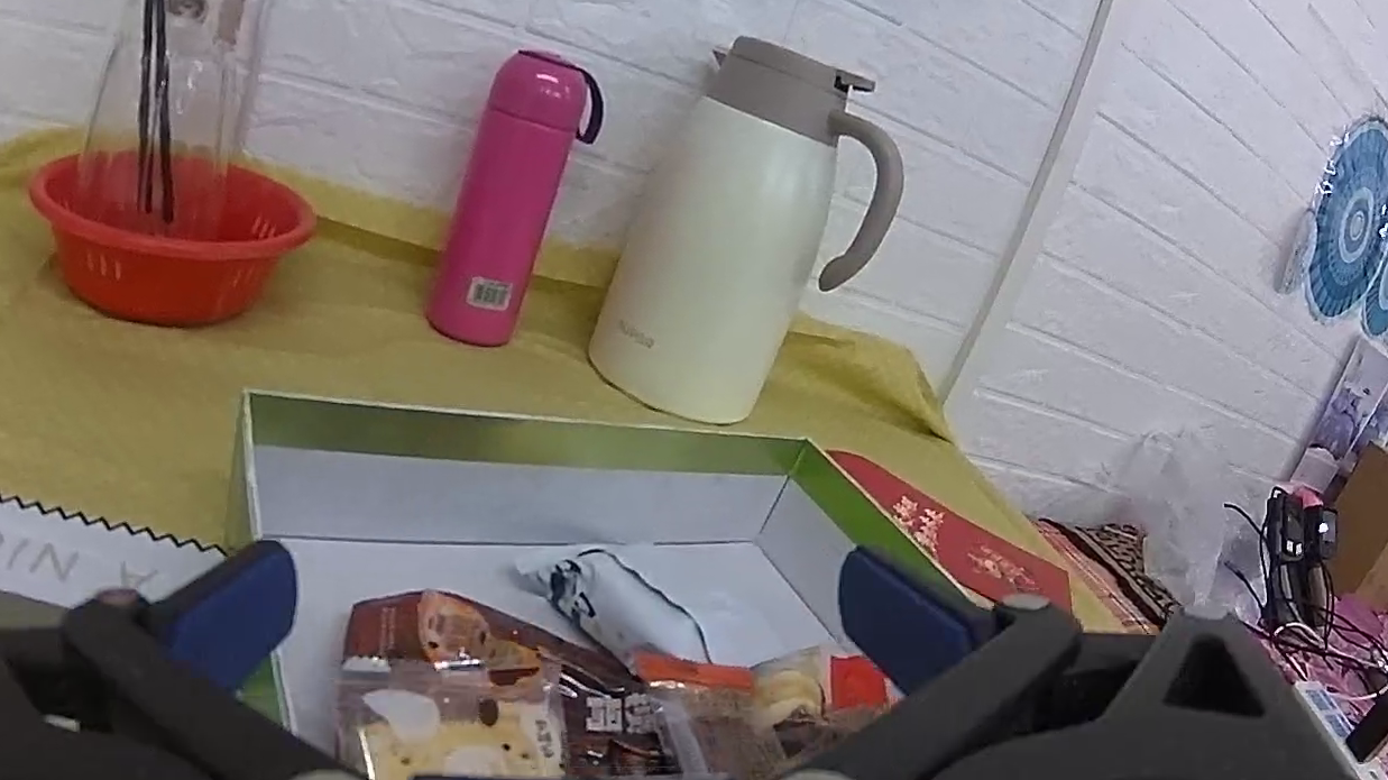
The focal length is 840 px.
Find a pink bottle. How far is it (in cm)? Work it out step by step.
Position in the image: (512, 196)
Endpoints: (464, 344), (562, 58)
Size in pixels = √((562 - 464)² + (344 - 58)²) = 302 px
True size ≈ 20.3 cm
Distance from the camera = focal length · true size / size in pixels = 840 · 20.3 / 302 = 56.5 cm
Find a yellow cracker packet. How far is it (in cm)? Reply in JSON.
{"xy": [456, 735], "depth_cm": 20.2}
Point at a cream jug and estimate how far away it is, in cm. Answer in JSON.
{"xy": [736, 236], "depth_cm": 53.9}
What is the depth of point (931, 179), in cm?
67.5
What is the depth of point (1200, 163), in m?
0.714
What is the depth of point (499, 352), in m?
0.583
